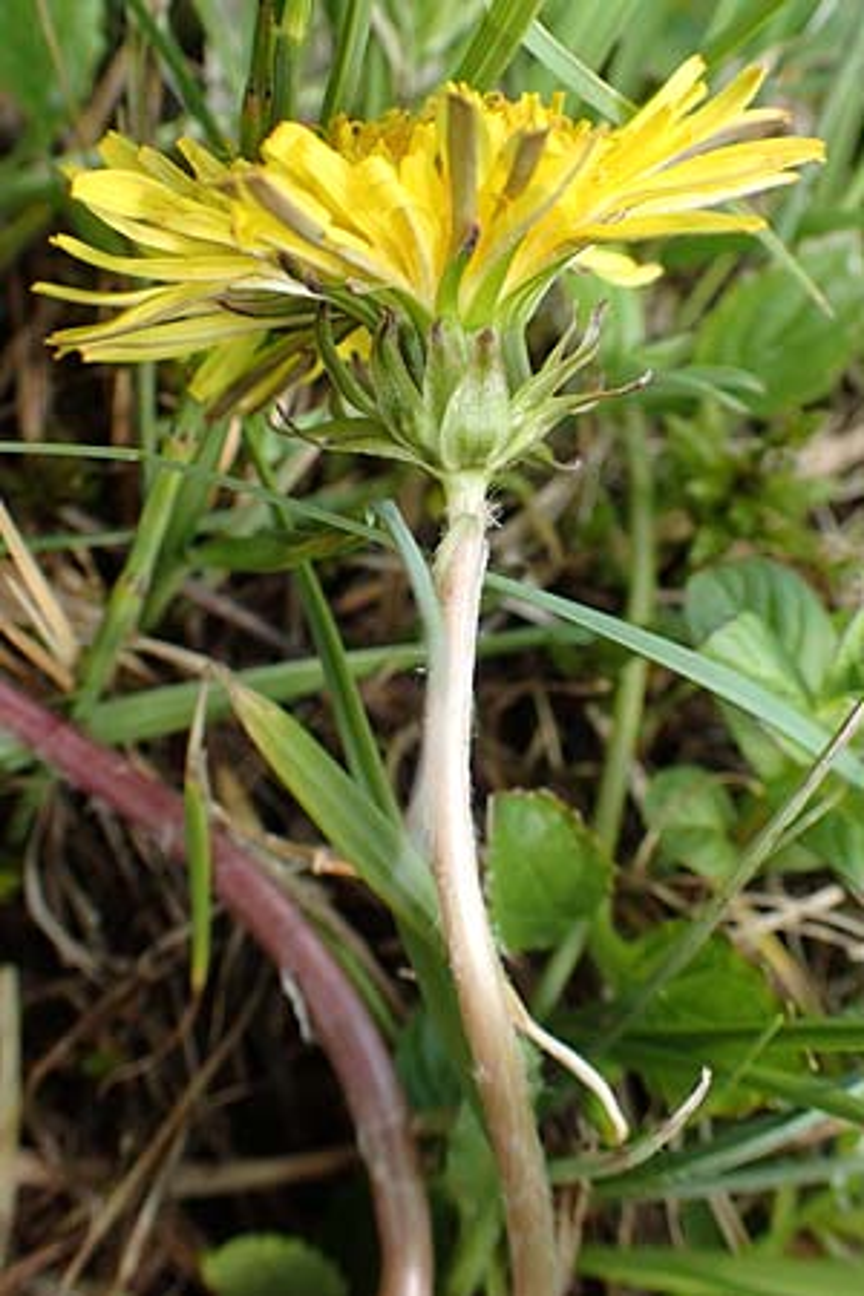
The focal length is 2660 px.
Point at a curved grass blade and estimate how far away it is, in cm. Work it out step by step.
Location: (341, 810)
Edges: (226, 678), (433, 928)
Apparent size = √((433 − 226)² + (928 − 678)²) = 325 px
Real size ≈ 1.6 cm
Distance from the camera = focal length × real size / apparent size = 2660 × 1.6 / 325 = 13.1 cm
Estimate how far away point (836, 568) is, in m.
0.162
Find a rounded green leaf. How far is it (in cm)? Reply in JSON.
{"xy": [542, 868], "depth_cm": 14.3}
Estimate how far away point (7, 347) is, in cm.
16.5
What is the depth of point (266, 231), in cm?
11.3
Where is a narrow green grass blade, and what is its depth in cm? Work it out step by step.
Location: (283, 684)
Edges: (87, 730), (571, 632)
Apparent size = √((571 − 87)² + (730 − 632)²) = 494 px
Real size ≈ 2.8 cm
Distance from the camera = focal length × real size / apparent size = 2660 × 2.8 / 494 = 15.1 cm
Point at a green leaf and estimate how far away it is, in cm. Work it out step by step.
Location: (695, 1006)
Edges: (663, 923), (738, 1110)
Apparent size = √((738 − 663)² + (1110 − 923)²) = 201 px
Real size ≈ 1.0 cm
Distance from the camera = focal length × real size / apparent size = 2660 × 1.0 / 201 = 13.2 cm
